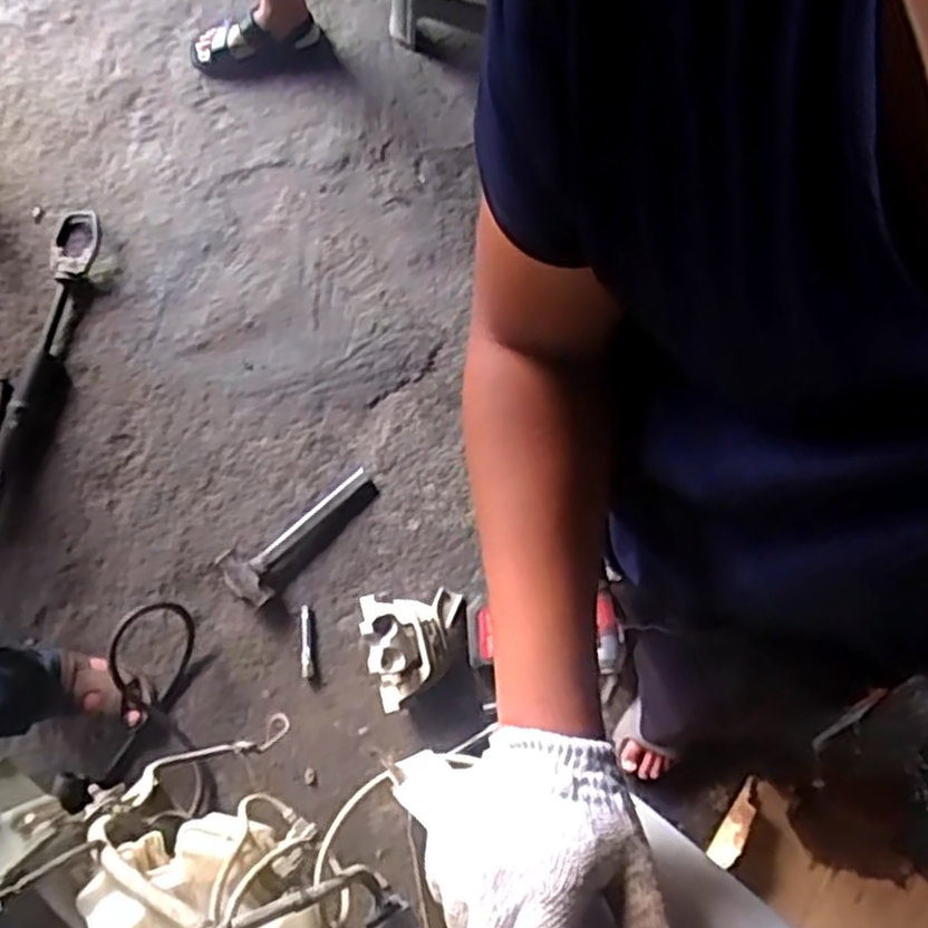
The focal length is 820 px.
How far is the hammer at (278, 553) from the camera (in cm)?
147.0
